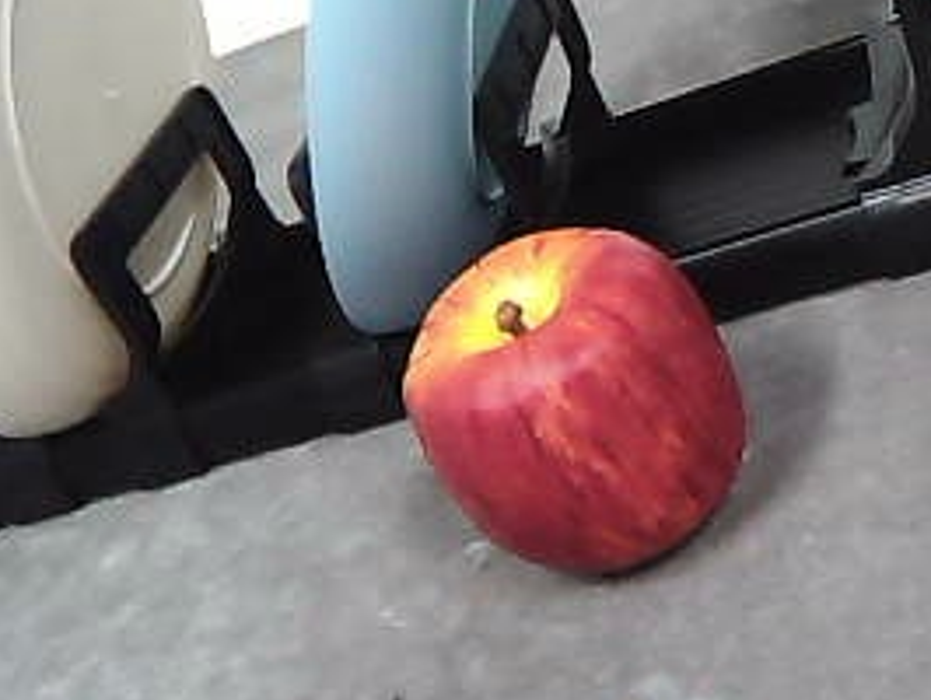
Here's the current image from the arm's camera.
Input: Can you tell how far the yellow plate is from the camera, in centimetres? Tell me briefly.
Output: Approximately 39.9 cm.
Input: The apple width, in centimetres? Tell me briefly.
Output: Probably around 6.6 cm.
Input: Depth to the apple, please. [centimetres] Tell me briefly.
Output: The camera is 31.4 cm from the apple.
